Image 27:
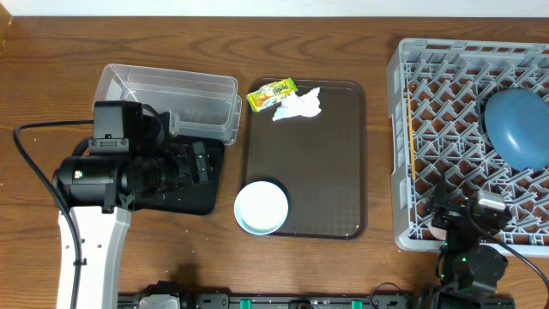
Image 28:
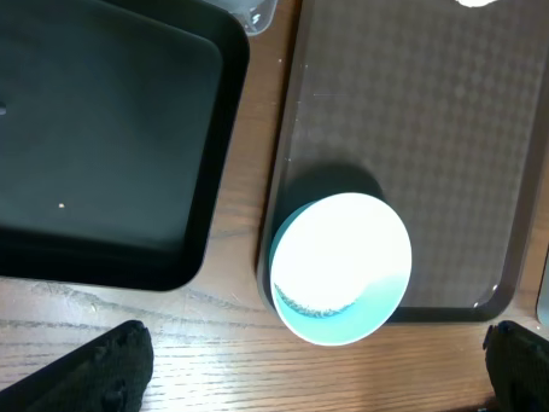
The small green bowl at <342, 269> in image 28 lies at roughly 33.2 centimetres from the camera.
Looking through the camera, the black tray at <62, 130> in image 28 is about 26.9 centimetres away.
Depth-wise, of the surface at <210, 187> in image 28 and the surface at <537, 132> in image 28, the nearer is the surface at <210, 187> in image 28.
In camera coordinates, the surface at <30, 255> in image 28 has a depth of 27.3 centimetres.
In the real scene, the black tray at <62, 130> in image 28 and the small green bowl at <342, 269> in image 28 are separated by 23.0 centimetres, point to point.
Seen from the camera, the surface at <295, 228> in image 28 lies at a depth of 31.0 centimetres.
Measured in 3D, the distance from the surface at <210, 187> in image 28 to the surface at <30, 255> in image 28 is 12.3 centimetres.
